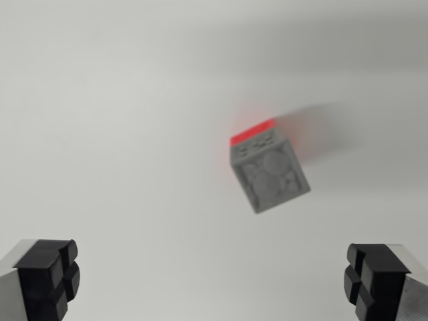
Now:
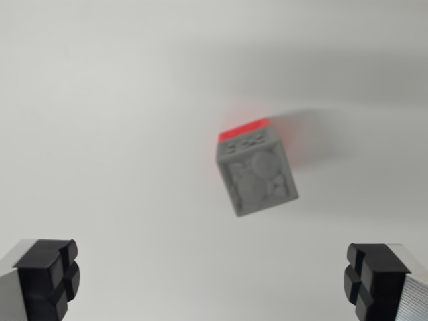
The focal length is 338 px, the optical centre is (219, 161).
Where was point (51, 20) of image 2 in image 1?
[65, 51]
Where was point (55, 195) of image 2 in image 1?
[84, 211]
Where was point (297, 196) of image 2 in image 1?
[309, 189]
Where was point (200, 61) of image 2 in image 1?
[205, 72]
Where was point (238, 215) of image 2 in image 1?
[256, 212]
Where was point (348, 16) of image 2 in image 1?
[340, 14]
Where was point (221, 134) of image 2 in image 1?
[232, 138]
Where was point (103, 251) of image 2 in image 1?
[134, 259]
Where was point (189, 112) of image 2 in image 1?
[200, 120]
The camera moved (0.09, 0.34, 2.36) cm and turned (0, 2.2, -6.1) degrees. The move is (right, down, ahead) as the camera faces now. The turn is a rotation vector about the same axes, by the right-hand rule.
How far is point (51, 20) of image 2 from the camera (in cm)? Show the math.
Match in image 1: (65, 51)
Lens distortion: small
With the camera's turn undone = (65, 51) rotated by (0, -2.2, 6.1) degrees = (62, 32)
Disparity in y = 32 - 20 = 12 px
Pixels from centre = 32 - 161 = -129 px
Depth = (focal length · move down - pixels from centre · move ahead) / disparity = (338 · 0.34 - (-129) · 2.36) / 12 = (114.92 - (-304.44)) / 12 = 419.36 / 12 = 34.9 cm
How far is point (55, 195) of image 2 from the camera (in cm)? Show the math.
Match in image 1: (84, 211)
Lens distortion: small
With the camera's turn undone = (84, 211) rotated by (0, -2.2, 6.1) degrees = (64, 196)
Disparity in x = 64 - 55 = 9 px, too small to triangulate
Estimated depth ≈ 40.3 cm
